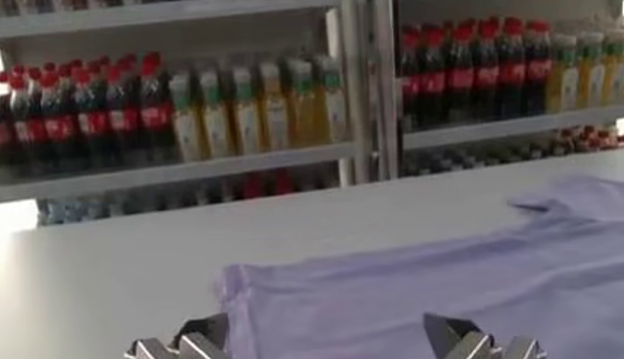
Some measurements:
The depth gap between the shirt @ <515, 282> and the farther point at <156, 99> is 70 cm.
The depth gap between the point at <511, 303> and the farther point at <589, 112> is 91 cm.
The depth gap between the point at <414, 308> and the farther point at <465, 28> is 86 cm.
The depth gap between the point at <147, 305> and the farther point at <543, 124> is 87 cm.
